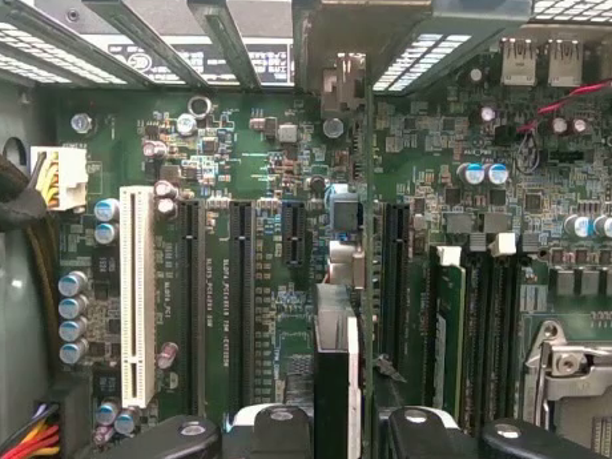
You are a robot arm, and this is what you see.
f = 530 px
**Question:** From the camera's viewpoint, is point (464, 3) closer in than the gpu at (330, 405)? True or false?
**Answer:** true

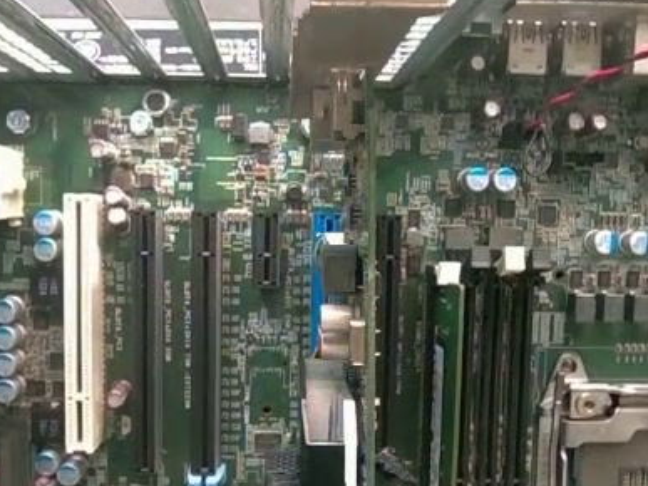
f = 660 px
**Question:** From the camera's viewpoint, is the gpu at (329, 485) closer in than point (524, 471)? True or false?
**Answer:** true

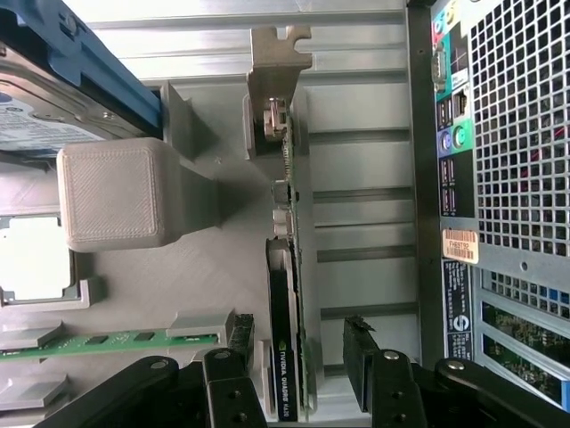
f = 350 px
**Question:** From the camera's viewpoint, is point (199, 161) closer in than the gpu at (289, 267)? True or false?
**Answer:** false

